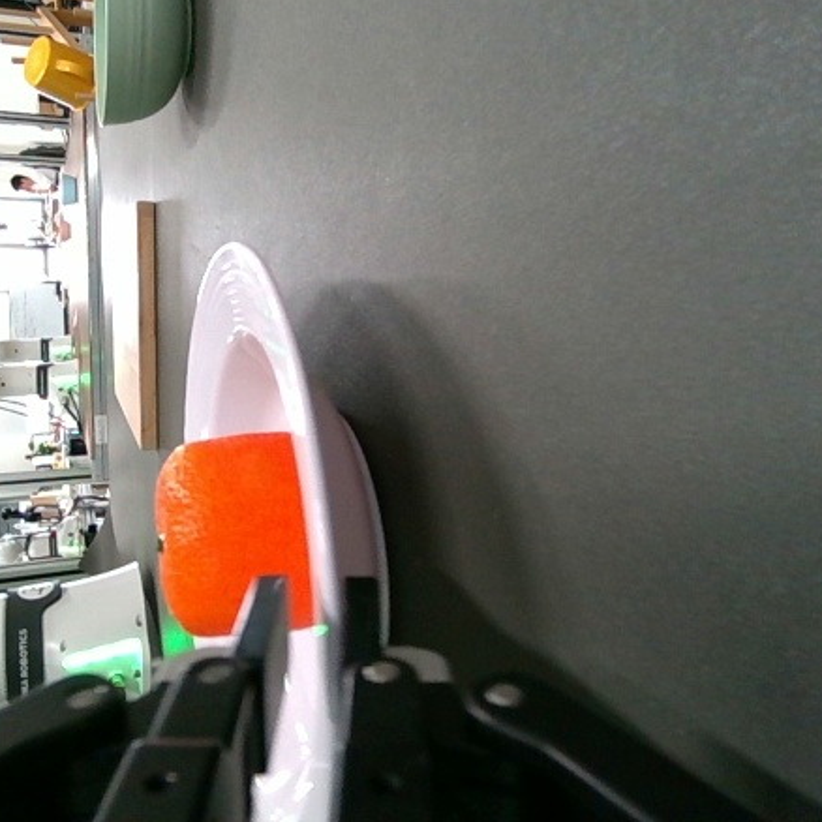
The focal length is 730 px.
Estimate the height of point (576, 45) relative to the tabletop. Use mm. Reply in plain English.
Relative to the tabletop, the height of point (576, 45) is 0 mm.

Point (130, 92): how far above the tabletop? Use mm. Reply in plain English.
Measured up from the tabletop, point (130, 92) is at 39 mm.

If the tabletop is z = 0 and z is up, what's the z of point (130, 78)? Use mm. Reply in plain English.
Measured up from the tabletop, point (130, 78) is at 40 mm.

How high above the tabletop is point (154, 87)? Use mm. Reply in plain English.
Relative to the tabletop, the height of point (154, 87) is 24 mm.

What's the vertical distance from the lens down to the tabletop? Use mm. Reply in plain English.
The camera is 92 mm above the tabletop.

